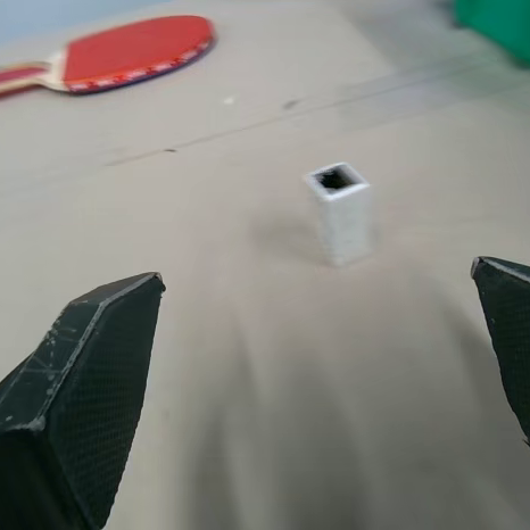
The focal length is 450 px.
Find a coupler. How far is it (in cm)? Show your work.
Location: (341, 212)
Endpoints: (333, 165), (357, 260)
Apparent span = √((357 - 333)² + (260 - 165)²) = 98 px
Actual span ≈ 3.7 cm
Distance = focal length × actual span / apparent span = 450 × 3.7 / 98 = 17.0 cm
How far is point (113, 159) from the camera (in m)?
0.279
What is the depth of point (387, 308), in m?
0.149
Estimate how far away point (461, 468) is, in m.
0.098
